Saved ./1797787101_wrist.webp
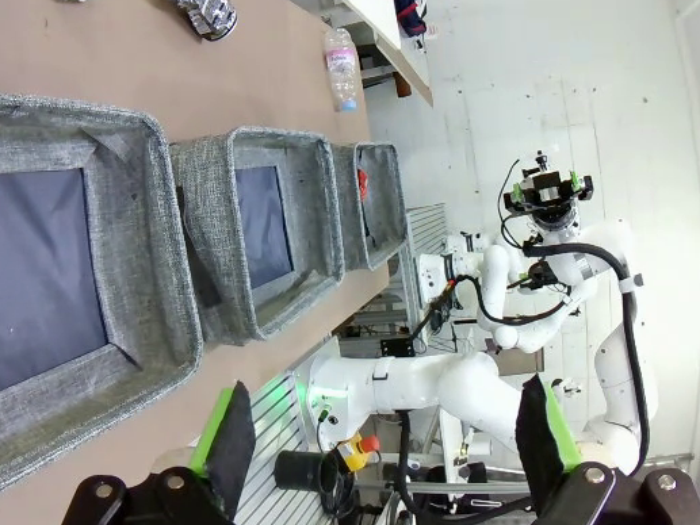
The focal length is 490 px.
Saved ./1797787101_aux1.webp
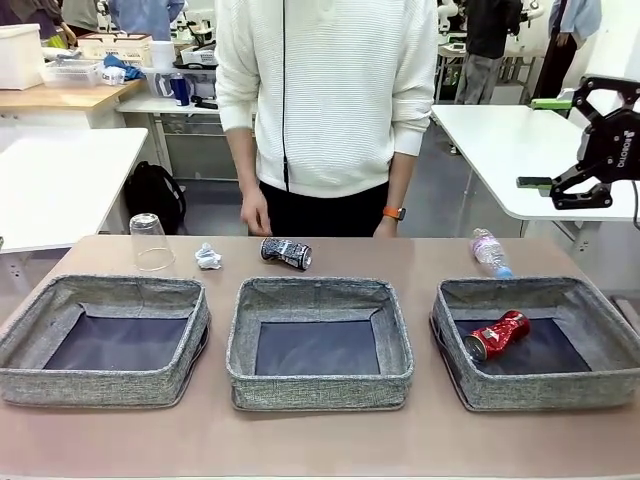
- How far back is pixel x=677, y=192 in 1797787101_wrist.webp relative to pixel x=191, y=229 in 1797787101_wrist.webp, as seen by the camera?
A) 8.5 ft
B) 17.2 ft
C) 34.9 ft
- A)
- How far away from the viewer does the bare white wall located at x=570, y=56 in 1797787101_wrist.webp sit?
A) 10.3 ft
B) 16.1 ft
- A)
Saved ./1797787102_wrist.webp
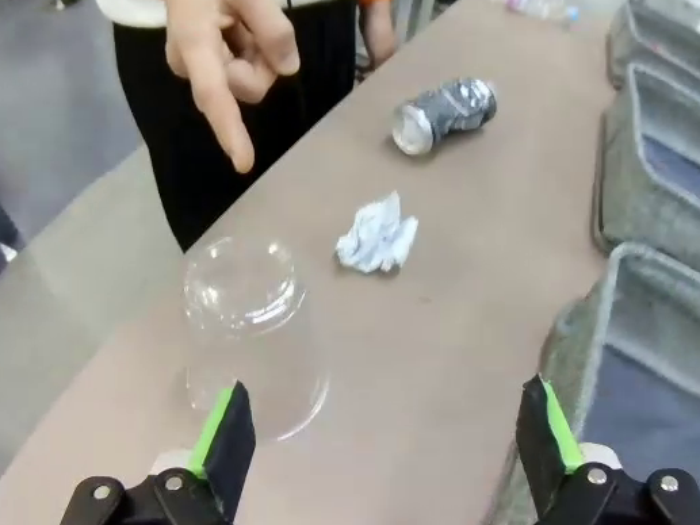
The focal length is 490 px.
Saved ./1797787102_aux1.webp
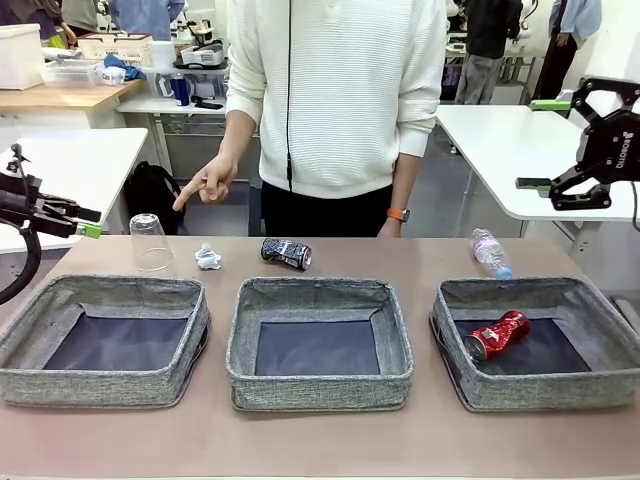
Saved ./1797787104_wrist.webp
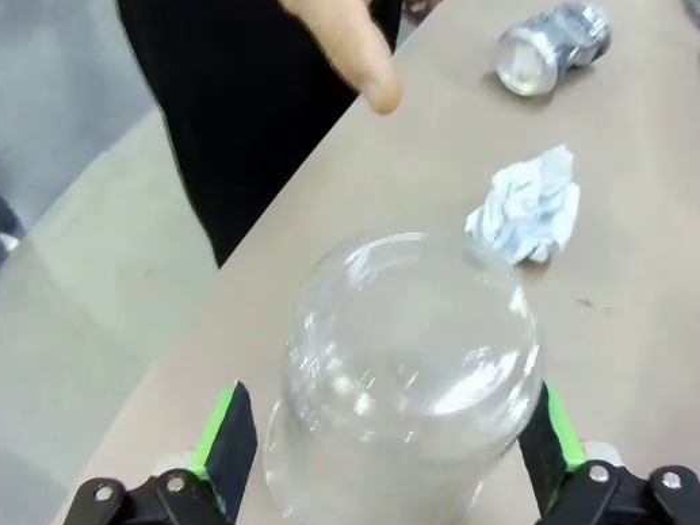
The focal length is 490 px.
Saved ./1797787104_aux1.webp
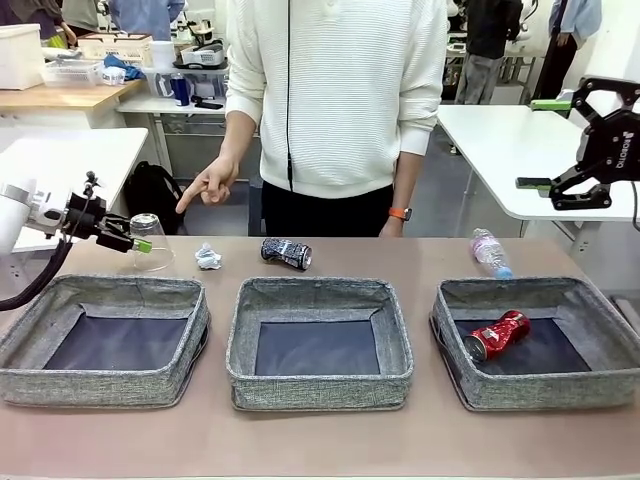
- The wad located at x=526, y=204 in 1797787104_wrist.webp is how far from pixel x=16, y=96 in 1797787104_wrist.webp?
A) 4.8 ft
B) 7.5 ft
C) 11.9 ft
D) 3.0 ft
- B)
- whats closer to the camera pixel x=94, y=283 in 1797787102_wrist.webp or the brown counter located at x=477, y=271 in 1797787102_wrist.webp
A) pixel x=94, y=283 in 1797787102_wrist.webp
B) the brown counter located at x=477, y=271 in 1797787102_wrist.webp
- B)
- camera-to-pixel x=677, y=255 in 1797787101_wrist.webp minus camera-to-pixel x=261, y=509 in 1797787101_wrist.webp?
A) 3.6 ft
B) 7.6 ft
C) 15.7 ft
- B)
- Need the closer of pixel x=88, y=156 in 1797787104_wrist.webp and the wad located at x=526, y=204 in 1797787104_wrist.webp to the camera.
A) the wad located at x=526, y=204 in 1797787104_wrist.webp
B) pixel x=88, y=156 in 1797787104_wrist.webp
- A)
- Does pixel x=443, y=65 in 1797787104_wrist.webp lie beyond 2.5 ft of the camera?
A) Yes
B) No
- B)
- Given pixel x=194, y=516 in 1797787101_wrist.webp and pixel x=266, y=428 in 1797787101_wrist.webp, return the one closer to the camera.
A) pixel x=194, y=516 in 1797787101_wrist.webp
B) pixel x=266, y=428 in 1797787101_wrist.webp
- A)
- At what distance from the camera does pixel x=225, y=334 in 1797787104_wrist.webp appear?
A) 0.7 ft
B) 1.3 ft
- A)
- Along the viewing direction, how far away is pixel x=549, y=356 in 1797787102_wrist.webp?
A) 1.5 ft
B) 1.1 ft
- B)
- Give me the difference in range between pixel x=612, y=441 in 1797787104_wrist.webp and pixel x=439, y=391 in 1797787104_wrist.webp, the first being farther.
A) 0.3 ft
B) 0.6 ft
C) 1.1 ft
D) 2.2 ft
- A)
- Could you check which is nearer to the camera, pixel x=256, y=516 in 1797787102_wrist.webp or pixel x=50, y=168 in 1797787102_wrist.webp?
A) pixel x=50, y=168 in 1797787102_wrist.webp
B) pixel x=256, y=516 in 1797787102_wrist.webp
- B)
